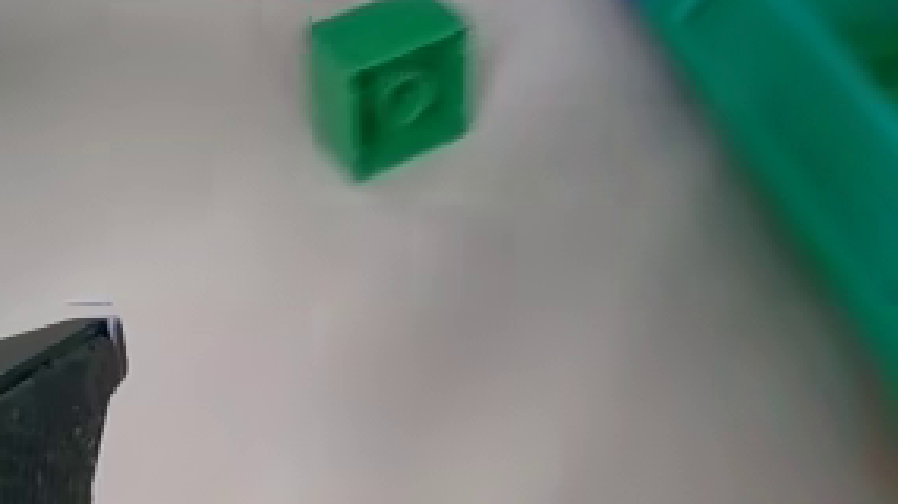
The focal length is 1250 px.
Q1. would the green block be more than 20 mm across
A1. yes

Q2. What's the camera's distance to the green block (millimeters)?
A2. 274

